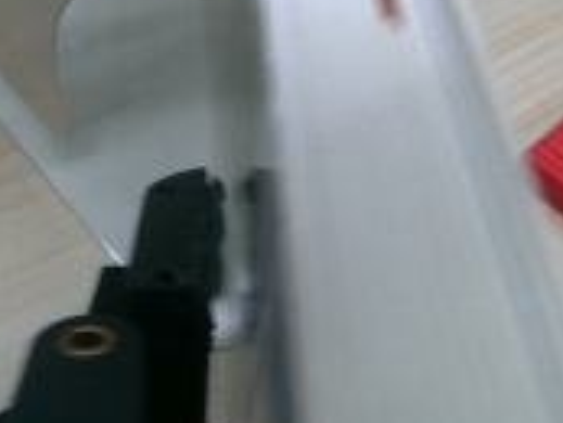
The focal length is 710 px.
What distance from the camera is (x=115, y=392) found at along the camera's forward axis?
0.221 ft

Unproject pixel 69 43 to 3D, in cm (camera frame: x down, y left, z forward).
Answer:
(-5.5, 6.9, 22.4)

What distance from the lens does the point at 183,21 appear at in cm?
23.7

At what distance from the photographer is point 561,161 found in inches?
8.45

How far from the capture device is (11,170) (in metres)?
0.194

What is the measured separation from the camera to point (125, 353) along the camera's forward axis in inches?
2.88

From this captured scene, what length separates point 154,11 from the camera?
0.238 meters

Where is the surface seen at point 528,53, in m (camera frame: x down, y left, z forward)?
(-0.056, -0.087, 0.257)

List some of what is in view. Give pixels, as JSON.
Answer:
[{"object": "white book", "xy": [408, 216]}]

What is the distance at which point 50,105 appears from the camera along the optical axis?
6.62 inches

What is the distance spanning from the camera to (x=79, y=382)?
68mm
